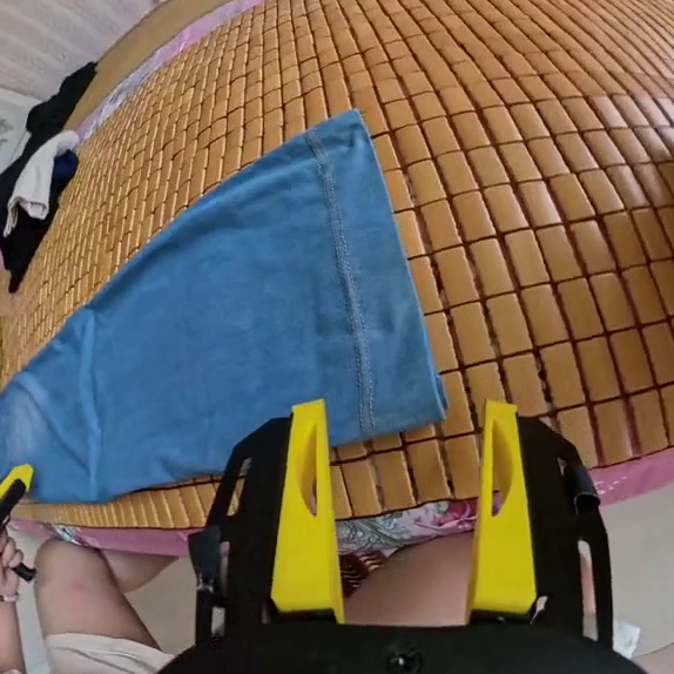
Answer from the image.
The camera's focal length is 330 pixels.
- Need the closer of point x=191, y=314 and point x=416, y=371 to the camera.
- point x=416, y=371
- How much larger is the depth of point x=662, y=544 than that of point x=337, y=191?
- 138 millimetres
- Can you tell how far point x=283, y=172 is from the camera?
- 252 millimetres
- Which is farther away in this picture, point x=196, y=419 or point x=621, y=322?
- point x=196, y=419
